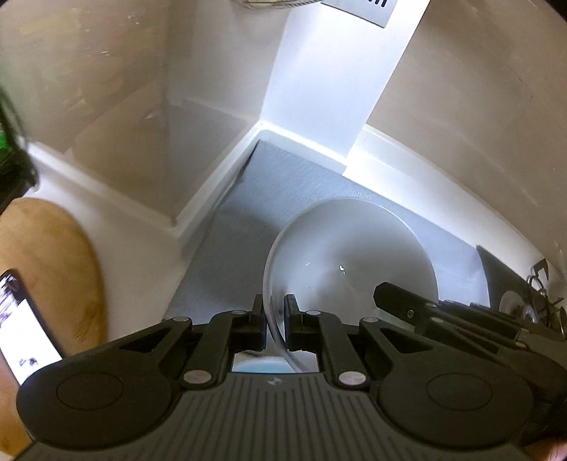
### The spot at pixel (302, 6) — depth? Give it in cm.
21.3 centimetres.

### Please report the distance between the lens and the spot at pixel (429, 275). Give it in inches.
6.2 inches.

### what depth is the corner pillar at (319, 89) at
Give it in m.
0.293 metres.

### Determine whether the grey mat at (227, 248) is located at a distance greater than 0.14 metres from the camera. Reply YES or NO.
YES.

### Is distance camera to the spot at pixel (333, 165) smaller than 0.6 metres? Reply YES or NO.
YES.

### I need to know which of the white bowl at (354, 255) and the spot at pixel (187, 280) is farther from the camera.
The spot at pixel (187, 280).

